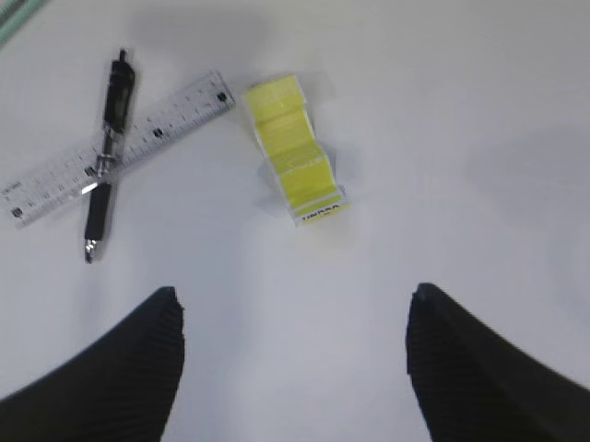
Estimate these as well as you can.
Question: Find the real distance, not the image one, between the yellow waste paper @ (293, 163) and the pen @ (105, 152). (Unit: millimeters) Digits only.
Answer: 125

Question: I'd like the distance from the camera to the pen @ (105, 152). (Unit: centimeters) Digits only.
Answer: 30.2

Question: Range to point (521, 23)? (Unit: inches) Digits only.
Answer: 12.9

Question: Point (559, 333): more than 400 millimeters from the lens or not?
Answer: no

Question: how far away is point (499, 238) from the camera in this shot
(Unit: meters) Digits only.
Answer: 0.315

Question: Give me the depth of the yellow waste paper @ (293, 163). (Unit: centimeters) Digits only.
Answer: 30.3

